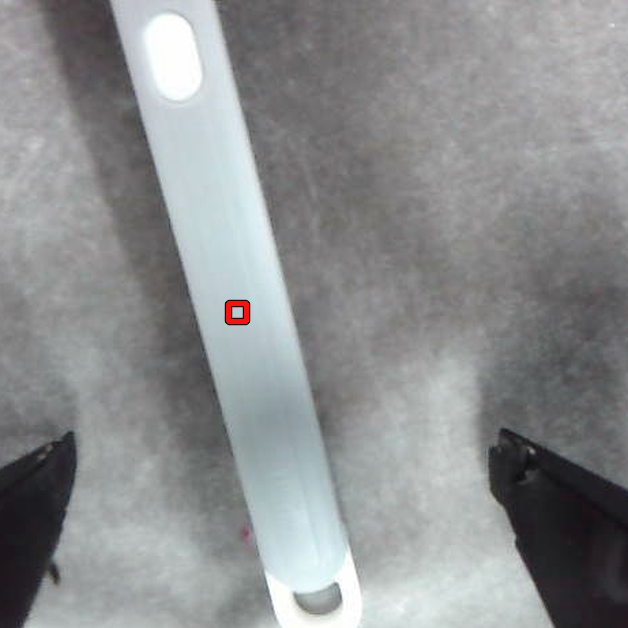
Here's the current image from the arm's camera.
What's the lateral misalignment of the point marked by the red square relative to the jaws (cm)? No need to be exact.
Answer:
1 centimetre left.
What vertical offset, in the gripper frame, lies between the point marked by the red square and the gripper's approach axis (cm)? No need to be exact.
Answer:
3 centimetres up.
